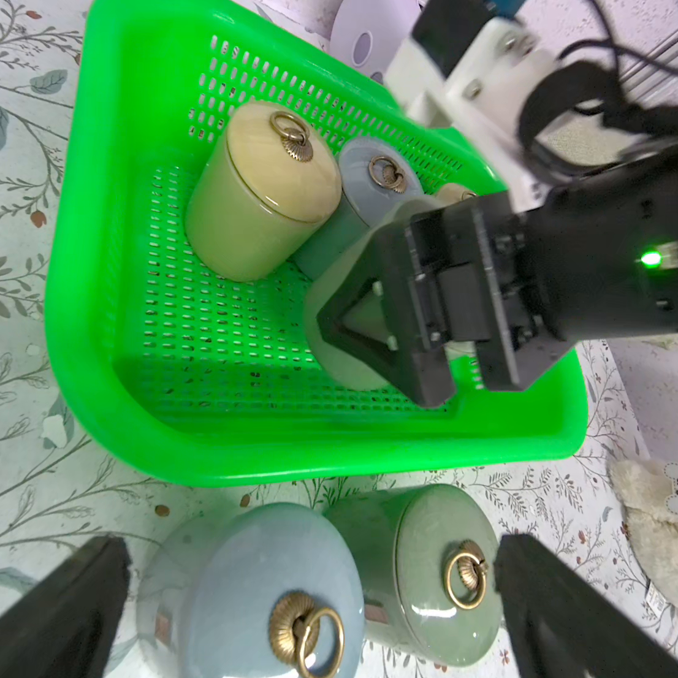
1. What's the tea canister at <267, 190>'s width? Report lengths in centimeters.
7.7 centimetres
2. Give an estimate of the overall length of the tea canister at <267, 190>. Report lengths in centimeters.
10.8 centimetres
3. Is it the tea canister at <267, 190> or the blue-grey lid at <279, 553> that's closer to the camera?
the blue-grey lid
